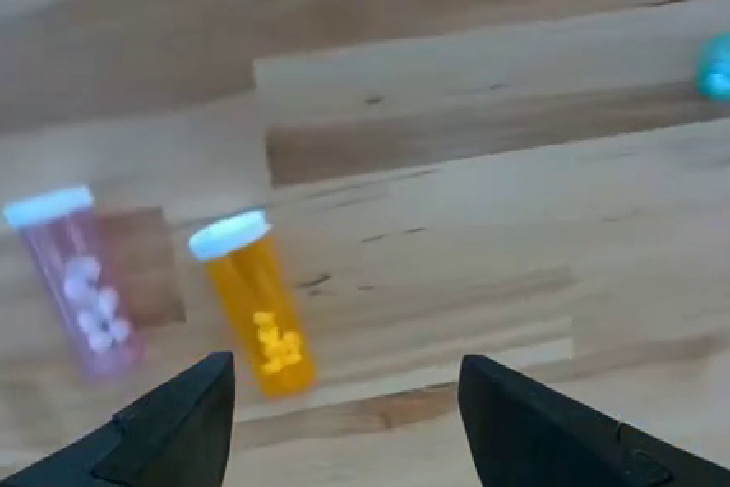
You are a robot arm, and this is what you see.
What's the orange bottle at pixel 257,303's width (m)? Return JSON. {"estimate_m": 0.025}
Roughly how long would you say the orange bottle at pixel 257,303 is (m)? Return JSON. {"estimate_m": 0.072}
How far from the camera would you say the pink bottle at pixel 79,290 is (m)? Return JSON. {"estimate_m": 0.191}
